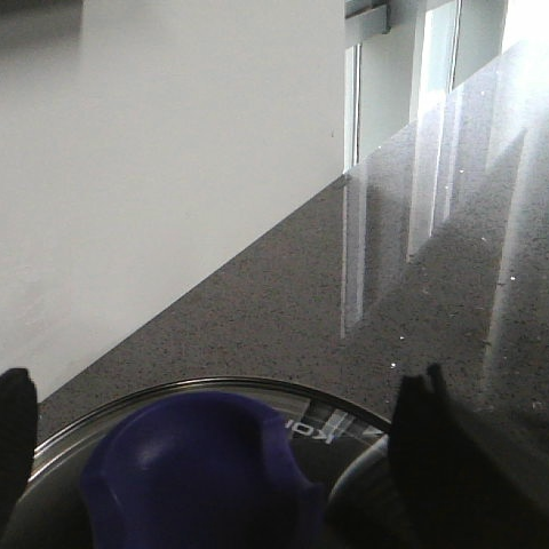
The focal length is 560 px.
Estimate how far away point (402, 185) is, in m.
0.736
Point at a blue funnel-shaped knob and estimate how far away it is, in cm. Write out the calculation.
Position in the image: (198, 471)
Edge pixels: (84, 470), (299, 470)
Span in pixels = 299 - 84 = 215 px
Actual span: about 5.5 cm
Depth = focal length * actual span / span in pixels = 560 * 5.5 / 215 = 14.3 cm
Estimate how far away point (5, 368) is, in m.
0.411
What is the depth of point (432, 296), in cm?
52.8
